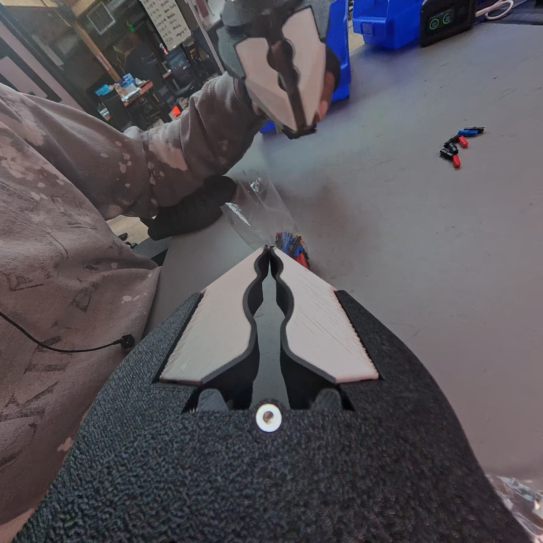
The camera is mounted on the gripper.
which of pixel [245, 262] and pixel [124, 306] does the camera see from farther away
Answer: Pixel [124, 306].
Does pixel [439, 85] fall at a range of less than 70 centimetres from the camera?
Answer: Yes.
Length of the straight line joining pixel [22, 69] and pixel [475, 132]?
Answer: 84.3 centimetres.
